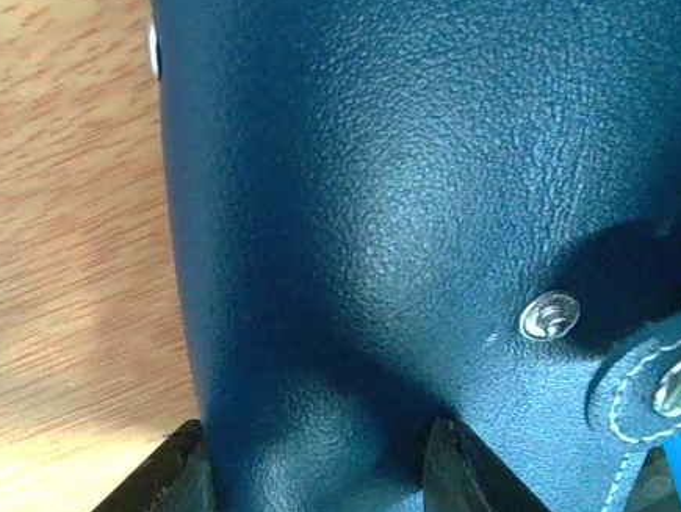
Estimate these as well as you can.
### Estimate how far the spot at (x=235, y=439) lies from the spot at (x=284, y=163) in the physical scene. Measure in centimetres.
3.8 cm

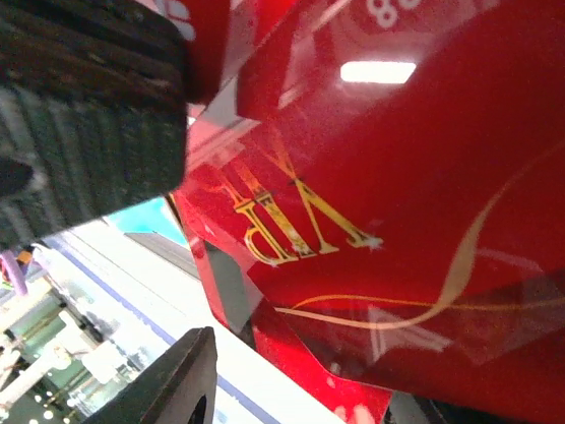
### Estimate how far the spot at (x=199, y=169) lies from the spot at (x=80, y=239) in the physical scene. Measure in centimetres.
19.5 cm

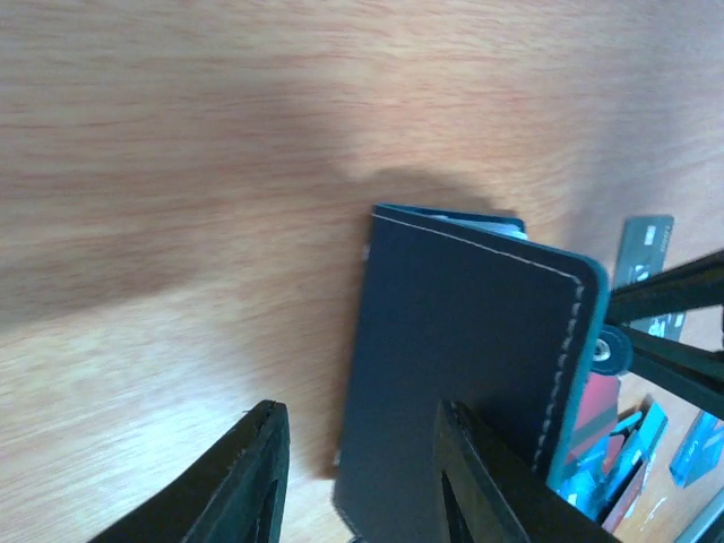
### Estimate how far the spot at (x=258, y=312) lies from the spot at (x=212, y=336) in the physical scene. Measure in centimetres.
1.4 cm

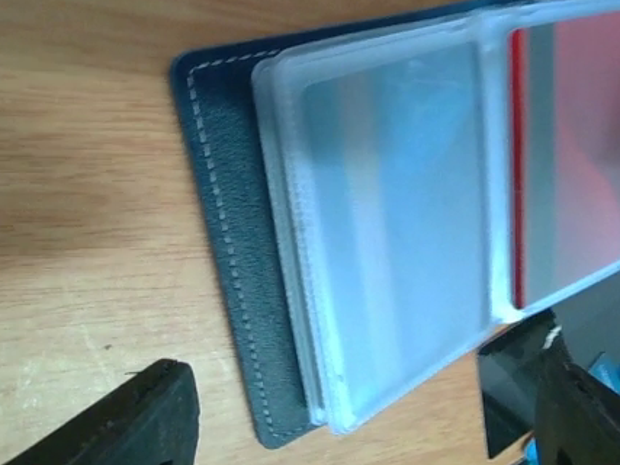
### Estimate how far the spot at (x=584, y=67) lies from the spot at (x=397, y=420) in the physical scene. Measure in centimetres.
12.2 cm

